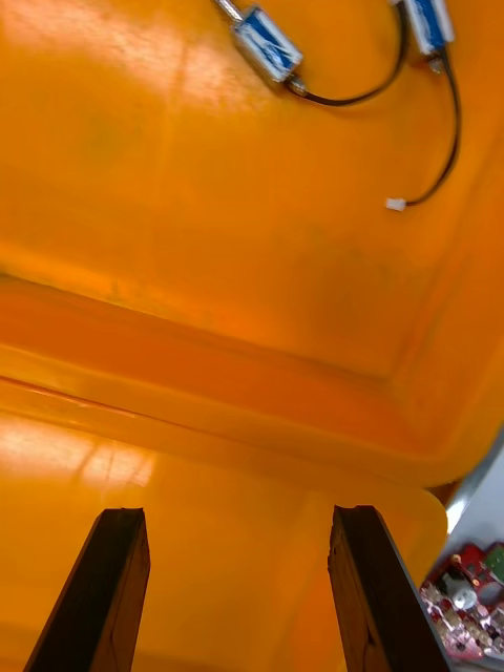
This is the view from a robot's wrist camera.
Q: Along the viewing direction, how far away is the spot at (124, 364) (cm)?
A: The depth of the spot at (124, 364) is 17.5 cm.
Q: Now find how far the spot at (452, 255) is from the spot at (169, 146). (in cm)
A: As the crow flies, the spot at (169, 146) to the spot at (452, 255) is 15.0 cm.
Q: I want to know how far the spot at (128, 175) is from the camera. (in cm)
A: Relative to the camera, the spot at (128, 175) sits at a depth of 20.3 cm.
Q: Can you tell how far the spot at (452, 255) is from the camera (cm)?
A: The scene depth at the spot at (452, 255) is 20.7 cm.
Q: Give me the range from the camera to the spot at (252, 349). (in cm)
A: The depth of the spot at (252, 349) is 22.8 cm.
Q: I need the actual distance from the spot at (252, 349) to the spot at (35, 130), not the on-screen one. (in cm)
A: The straight-line distance between the spot at (252, 349) and the spot at (35, 130) is 15.4 cm.
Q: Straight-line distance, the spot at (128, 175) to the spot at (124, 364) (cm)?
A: The Euclidean distance from the spot at (128, 175) to the spot at (124, 364) measures 9.5 cm.
